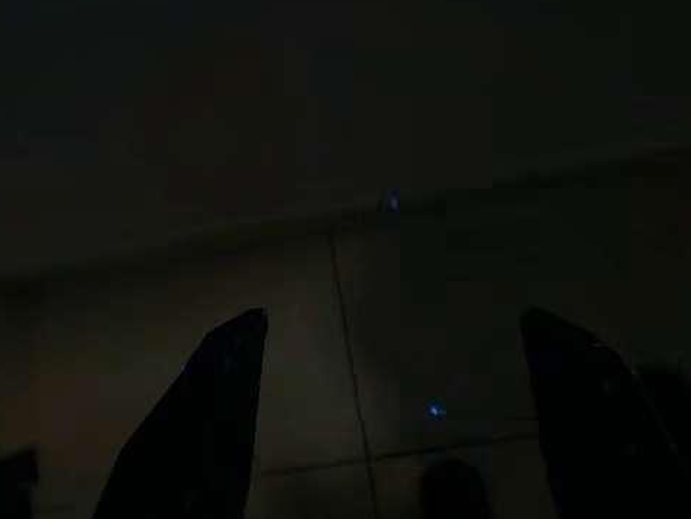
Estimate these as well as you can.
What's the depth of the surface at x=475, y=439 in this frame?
The surface at x=475, y=439 appears at a camera distance of 0.650m.
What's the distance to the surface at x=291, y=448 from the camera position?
The surface at x=291, y=448 sits 0.664m from the camera.
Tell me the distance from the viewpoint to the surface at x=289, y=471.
The camera's distance to the surface at x=289, y=471 comes out to 0.663m.
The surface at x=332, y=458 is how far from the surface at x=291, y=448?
As the crow flies, the surface at x=291, y=448 to the surface at x=332, y=458 is 0.047m.
